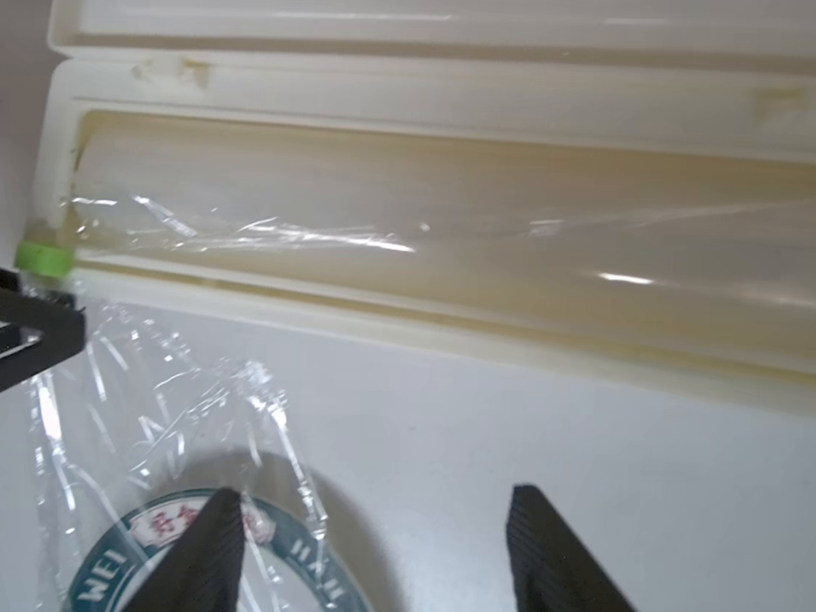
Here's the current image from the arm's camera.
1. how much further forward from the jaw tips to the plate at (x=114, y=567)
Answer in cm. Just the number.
9.5
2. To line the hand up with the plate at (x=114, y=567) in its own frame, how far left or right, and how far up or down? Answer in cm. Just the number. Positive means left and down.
[13.4, 17.1]
